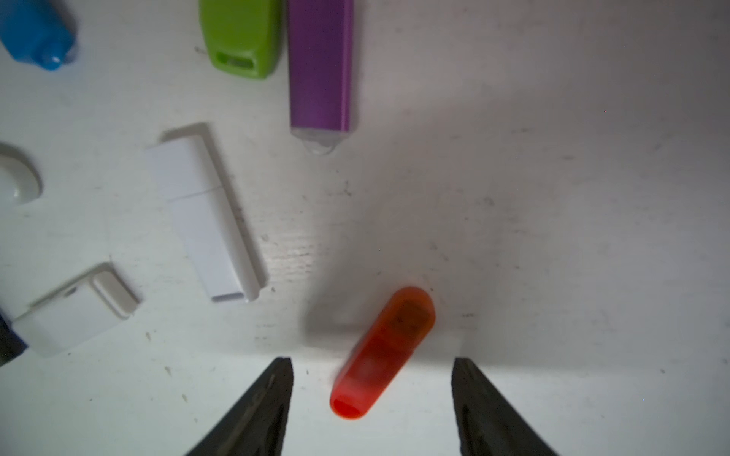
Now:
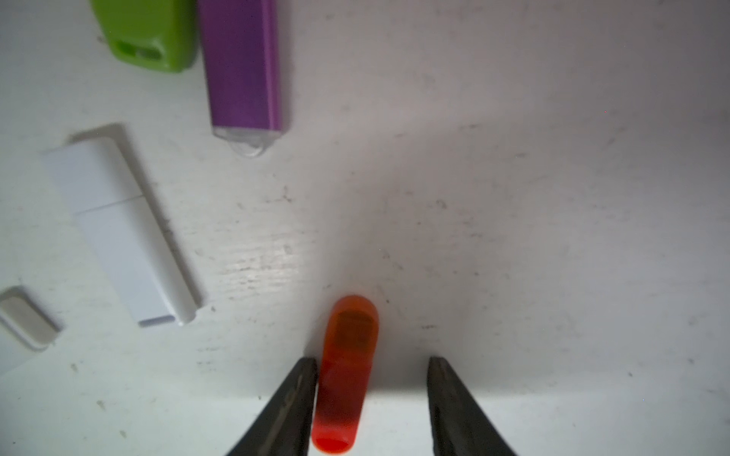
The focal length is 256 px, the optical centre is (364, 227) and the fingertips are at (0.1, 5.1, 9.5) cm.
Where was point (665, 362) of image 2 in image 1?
[698, 362]
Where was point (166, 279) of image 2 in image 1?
[238, 260]
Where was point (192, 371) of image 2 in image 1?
[250, 344]
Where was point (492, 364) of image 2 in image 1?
[526, 353]
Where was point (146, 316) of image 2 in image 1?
[219, 293]
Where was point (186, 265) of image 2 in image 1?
[253, 249]
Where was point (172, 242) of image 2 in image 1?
[243, 228]
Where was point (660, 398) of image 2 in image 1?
[691, 397]
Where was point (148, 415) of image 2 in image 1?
[207, 382]
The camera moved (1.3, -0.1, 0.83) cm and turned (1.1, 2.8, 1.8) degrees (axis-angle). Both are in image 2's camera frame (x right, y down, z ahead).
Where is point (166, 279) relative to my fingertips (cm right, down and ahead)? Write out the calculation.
In image 1: (238, 260)
Lens distortion: small
Corrected for the turn = (238, 260) rotated by (-1.1, -2.8, -1.8) degrees = (223, 270)
Disparity in x = 223 - 166 = 57 px
Pixels from centre = 223 - 364 = -141 px
Depth = (focal length × move right - pixels from centre × move ahead) / disparity = (256 × 1.3 - (-141) × 0.83) / 57 = (332.8 - (-117.03)) / 57 = 449.83 / 57 = 7.9 cm
Right of the camera = (x - centre x) × depth / focal length = (166 - 364) × 7.9 / 256 = -6.1 cm
Down from the camera = (y - centre y) × depth / focal length = (279 - 227) × 7.9 / 256 = 1.6 cm
From the fingertips = (right, down, depth) - fingertips = (-6.1, 1.6, 7.9) - (0.1, 5.1, 9.5) = (-6.2, -3.5, -1.6) cm
Between the fingers? no
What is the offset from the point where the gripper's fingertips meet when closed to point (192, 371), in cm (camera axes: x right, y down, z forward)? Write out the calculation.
In image 1: (250, 344)
Lens distortion: small
Corrected for the turn = (250, 344) rotated by (-1.1, -2.8, -1.8) degrees = (237, 357)
Disparity in x = 237 - 192 = 45 px
Pixels from centre = 237 - 364 = -127 px
Depth = (focal length × move right - pixels from centre × move ahead) / disparity = (256 × 1.3 - (-127) × 0.83) / 45 = (332.8 - (-105.41)) / 45 = 438.21 / 45 = 9.7 cm
Right of the camera ≈ -6.5 cm
Down from the camera ≈ 5.1 cm
From the fingertips = (right, down, depth) - fingertips = (-6.5, 5.1, 9.7) - (0.1, 5.1, 9.5) = (-6.6, 0.0, 0.2) cm
Between the fingers? no
